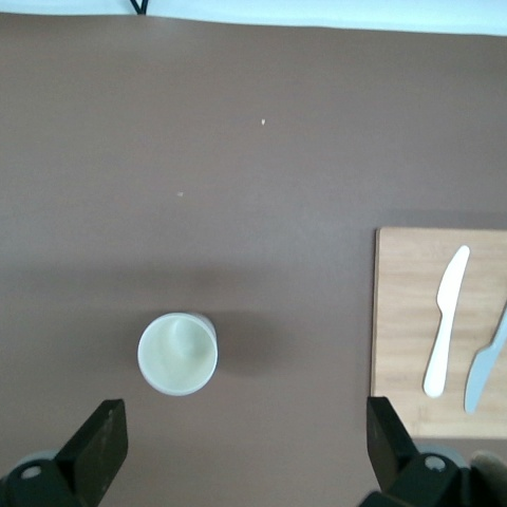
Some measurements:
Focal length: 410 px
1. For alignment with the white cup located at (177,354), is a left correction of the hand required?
Yes.
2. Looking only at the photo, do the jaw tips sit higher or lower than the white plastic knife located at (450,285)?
Lower.
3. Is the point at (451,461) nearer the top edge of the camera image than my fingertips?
No.
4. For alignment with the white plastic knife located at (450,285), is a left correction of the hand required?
No.
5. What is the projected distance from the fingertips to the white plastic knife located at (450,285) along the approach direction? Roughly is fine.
30 cm.
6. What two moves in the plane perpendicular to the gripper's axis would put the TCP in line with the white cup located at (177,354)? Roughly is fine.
9 cm to the left, 9 cm down.
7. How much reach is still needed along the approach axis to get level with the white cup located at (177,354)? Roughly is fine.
29 cm.
